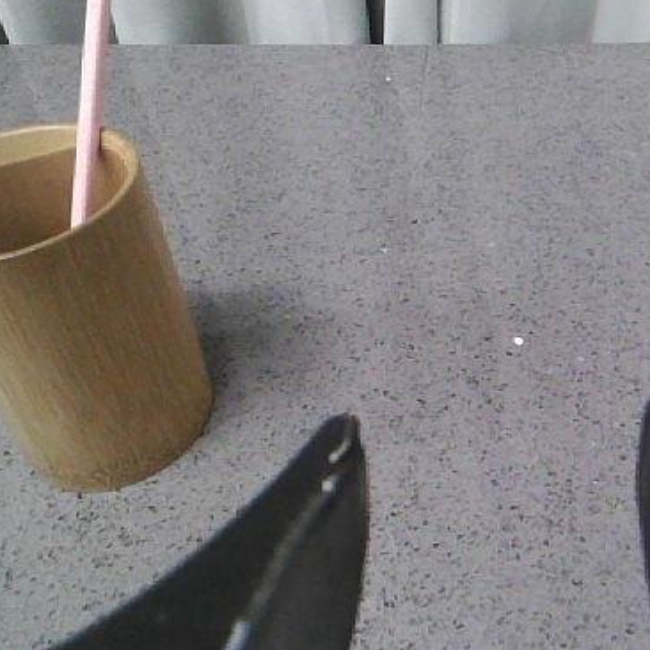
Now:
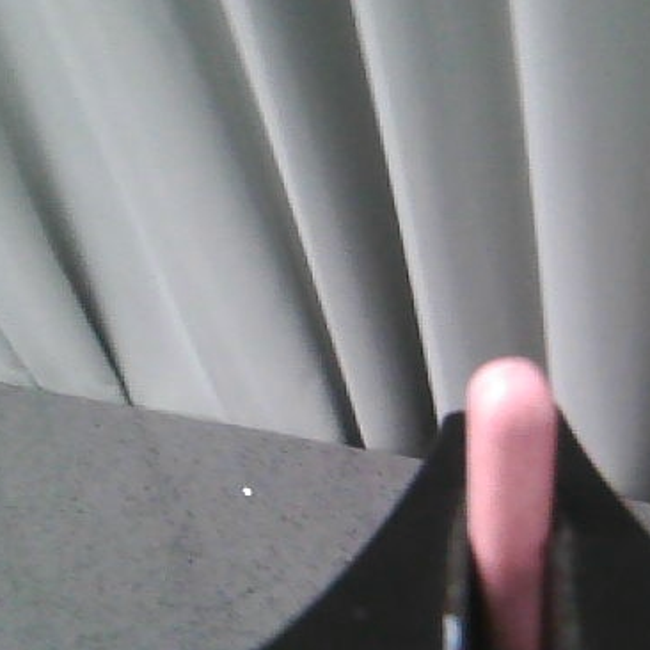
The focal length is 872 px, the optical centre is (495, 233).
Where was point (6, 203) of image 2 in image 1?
out of view
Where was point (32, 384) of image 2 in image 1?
out of view
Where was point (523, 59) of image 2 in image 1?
out of view
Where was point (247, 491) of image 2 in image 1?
out of view
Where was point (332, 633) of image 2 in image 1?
on the gripper
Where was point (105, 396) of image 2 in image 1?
out of view
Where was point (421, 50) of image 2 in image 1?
out of view
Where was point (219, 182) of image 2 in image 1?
out of view
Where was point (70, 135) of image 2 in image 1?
out of view
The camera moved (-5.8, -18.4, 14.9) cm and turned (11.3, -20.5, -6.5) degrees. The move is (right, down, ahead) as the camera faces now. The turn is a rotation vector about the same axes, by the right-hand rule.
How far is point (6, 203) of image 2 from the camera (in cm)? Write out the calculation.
In image 1: out of view, so can't triangulate
Estimated depth ≈ 63.4 cm
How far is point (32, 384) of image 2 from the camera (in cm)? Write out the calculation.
In image 1: out of view, so can't triangulate
Estimated depth ≈ 74.7 cm
